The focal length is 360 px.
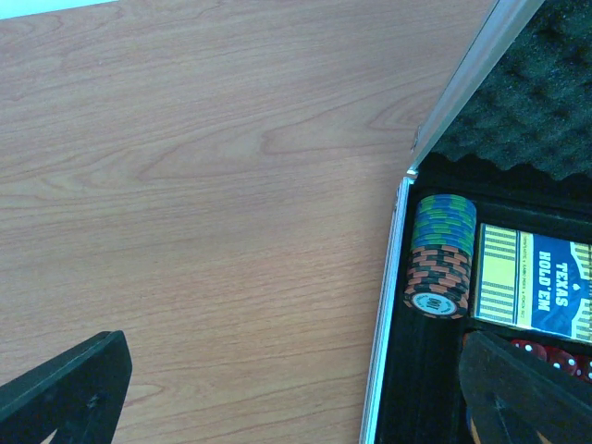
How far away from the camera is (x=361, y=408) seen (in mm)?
237

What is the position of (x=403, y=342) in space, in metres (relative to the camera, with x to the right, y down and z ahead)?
(0.074, 0.079, 0.240)

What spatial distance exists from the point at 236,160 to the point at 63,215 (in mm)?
148

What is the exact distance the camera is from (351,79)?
1.065 feet

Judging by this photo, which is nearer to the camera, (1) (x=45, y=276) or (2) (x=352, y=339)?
(2) (x=352, y=339)

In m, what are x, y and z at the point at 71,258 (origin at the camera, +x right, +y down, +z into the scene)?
(-0.173, 0.027, 0.281)

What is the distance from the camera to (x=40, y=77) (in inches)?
13.54

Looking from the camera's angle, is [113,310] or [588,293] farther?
[113,310]

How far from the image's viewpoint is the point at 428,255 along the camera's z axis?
22.7 cm

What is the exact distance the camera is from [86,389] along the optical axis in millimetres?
77

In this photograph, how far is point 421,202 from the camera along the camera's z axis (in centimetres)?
24.7

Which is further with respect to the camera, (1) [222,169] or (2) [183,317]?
(1) [222,169]

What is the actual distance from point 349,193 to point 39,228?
252mm

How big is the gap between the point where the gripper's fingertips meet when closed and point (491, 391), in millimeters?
47

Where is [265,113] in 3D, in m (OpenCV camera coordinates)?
(-0.024, -0.097, 0.317)

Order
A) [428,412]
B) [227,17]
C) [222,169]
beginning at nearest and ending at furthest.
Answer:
1. [428,412]
2. [222,169]
3. [227,17]

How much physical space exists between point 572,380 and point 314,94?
29.5 centimetres

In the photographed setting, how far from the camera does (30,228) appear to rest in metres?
0.291

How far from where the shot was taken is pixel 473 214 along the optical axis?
0.239m

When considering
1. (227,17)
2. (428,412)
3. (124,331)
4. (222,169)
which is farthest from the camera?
(227,17)

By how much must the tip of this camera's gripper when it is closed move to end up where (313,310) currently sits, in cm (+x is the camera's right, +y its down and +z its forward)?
(1.4, 2.7, 16.4)

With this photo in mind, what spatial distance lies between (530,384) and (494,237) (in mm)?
200

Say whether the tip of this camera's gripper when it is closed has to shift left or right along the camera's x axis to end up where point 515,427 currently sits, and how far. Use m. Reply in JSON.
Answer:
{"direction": "right", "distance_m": 0.048}

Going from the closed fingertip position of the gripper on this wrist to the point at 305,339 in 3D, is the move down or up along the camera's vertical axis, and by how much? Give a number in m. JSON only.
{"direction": "down", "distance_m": 0.046}

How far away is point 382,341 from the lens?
0.723 ft

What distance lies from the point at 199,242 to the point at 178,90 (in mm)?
150

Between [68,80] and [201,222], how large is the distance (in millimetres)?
204
